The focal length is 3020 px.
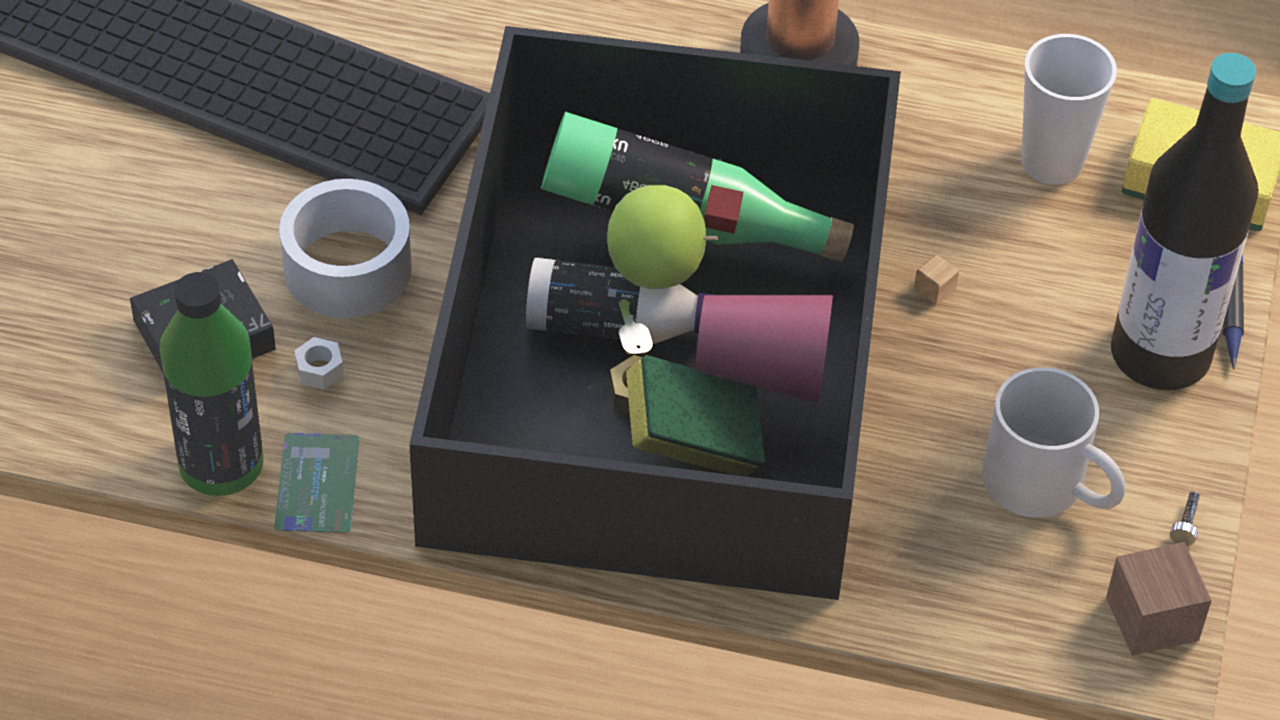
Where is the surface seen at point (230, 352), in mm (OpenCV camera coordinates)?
(-277, -5, 2045)

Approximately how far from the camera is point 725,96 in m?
2.297

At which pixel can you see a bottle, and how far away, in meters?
[641, 161], 2.225 meters

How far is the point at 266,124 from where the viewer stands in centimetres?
235.1

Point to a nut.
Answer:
[319,353]

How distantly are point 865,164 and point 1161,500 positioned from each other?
0.362 m

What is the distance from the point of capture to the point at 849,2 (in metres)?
3.561

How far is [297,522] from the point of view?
7.007 ft

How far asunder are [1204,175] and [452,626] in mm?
1162

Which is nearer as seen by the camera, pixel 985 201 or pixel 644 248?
pixel 644 248

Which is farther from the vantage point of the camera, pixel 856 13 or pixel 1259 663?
pixel 856 13

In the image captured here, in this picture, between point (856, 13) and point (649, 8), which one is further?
point (856, 13)

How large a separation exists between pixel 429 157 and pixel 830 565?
19.34 inches

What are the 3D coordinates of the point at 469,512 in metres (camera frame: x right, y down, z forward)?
(-0.118, 0.105, 2.085)

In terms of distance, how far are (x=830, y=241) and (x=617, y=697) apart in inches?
32.82

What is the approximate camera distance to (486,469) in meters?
2.043

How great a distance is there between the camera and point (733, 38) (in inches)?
96.29

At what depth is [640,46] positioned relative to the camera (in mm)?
2270

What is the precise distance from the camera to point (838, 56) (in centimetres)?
238.7
